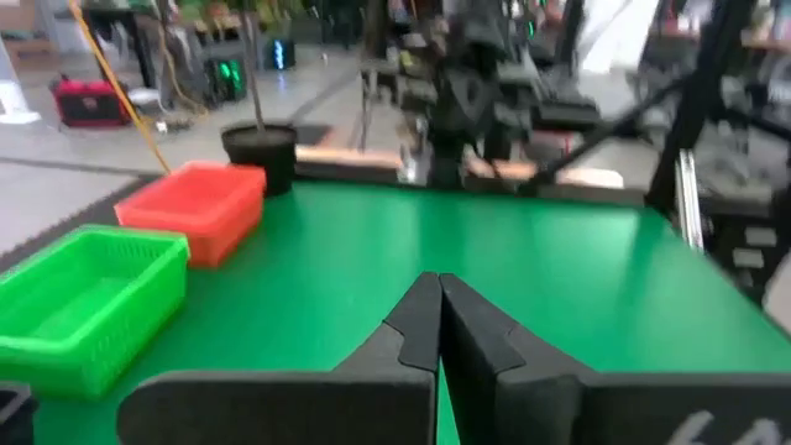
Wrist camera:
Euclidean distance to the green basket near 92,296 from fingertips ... 44.5 cm
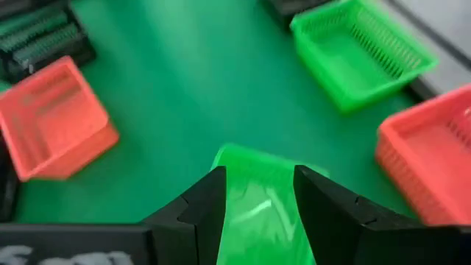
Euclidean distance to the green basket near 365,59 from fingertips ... 32.1 cm
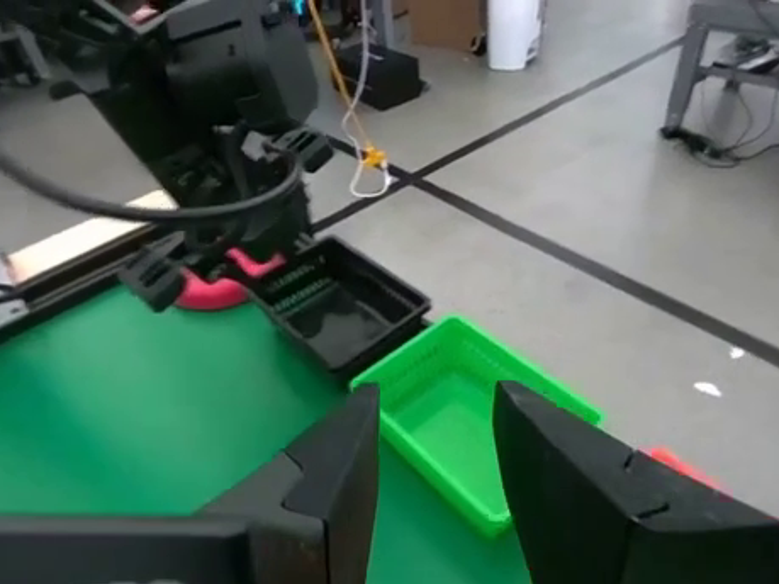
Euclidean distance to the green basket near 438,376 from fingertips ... 37.4 cm
